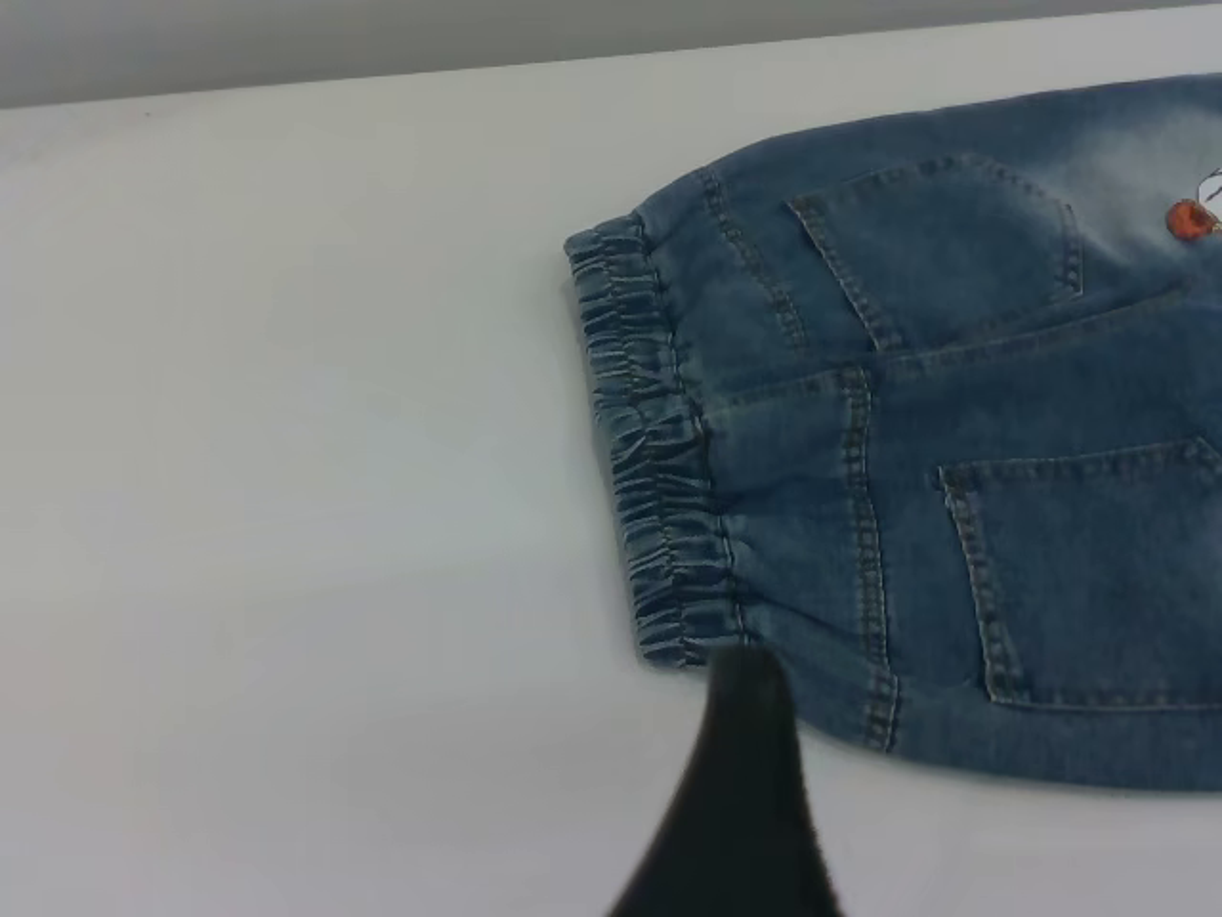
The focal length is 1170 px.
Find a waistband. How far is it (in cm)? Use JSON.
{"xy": [659, 480], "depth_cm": 50.8}
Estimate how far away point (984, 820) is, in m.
0.434
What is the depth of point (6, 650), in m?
0.488
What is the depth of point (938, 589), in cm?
48.3
